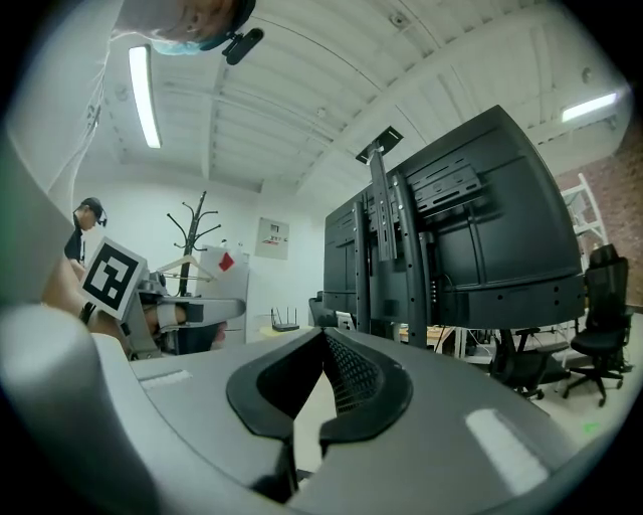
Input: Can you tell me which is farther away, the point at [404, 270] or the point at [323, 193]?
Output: the point at [323, 193]
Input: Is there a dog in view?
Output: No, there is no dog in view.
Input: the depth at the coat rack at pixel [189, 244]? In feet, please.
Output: 2.6 feet
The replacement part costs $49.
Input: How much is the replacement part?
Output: $49
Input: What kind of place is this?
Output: An indoor office or workshop
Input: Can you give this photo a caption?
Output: A fisheye view of a white-ceilinged room with a large black screen seen from behind.
